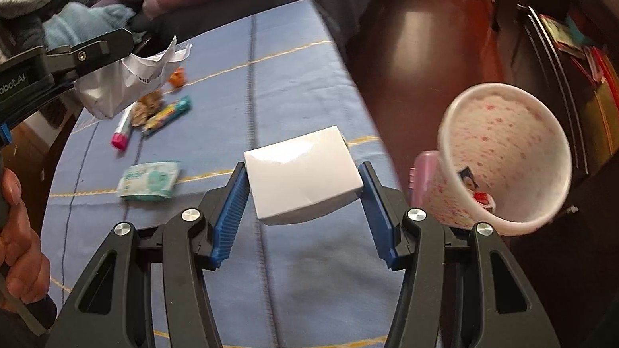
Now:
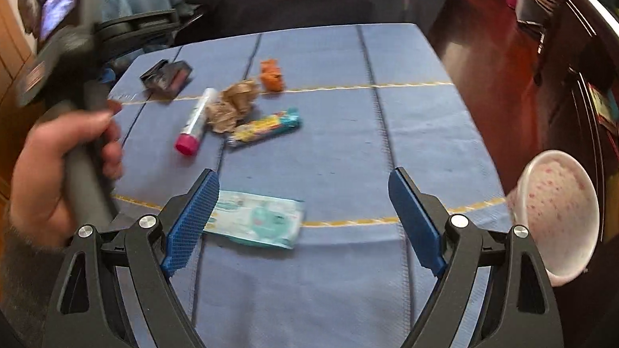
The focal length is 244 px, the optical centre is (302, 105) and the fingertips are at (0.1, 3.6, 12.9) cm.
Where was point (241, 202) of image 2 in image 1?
[144, 170]
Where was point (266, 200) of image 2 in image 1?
[157, 164]
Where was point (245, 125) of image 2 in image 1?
[153, 116]
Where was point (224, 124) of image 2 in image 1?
[137, 118]
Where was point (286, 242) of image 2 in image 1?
[166, 192]
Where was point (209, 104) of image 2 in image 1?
[132, 108]
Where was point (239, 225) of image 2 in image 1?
[141, 186]
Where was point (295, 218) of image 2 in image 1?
[174, 174]
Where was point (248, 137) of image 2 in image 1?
[155, 125]
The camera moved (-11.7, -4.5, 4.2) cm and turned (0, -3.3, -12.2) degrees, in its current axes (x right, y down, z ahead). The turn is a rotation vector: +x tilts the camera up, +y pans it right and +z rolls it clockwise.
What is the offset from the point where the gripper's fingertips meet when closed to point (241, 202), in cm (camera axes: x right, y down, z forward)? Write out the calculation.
In image 1: (144, 170)
Lens distortion: too large to triangulate
Depth by eye ≈ 18.1 cm
Right of the camera ≈ -4.9 cm
Down from the camera ≈ 7.8 cm
Offset = (right, down, depth) - fingertips = (-4.9, 7.8, 18.1) - (0.1, 3.6, 12.9) = (-5.0, 4.2, 5.2) cm
Between the fingers? no
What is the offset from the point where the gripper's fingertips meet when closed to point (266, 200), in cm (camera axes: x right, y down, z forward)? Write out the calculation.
In image 1: (157, 164)
Lens distortion: too large to triangulate
Depth by eye ≈ 18.0 cm
Right of the camera ≈ -2.8 cm
Down from the camera ≈ 7.4 cm
Offset = (right, down, depth) - fingertips = (-2.8, 7.4, 18.0) - (0.1, 3.6, 12.9) = (-2.9, 3.8, 5.1) cm
Between the fingers? no
